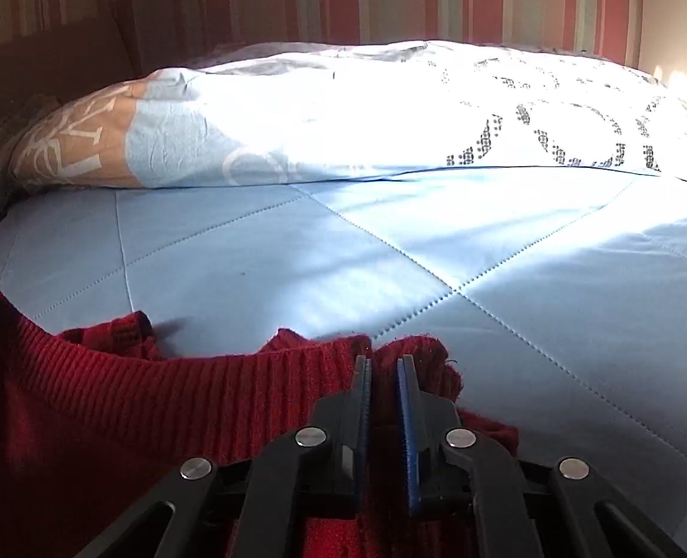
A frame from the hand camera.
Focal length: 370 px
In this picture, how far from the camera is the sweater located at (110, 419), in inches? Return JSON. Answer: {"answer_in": 6.4}
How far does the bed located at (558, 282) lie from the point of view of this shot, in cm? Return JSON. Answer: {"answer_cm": 28.5}
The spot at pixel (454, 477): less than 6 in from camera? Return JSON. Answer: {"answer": true}
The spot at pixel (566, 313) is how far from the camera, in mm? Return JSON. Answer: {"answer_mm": 257}
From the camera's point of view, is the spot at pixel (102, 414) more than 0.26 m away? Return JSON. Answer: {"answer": false}
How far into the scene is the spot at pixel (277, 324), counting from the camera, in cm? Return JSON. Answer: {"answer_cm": 28.4}
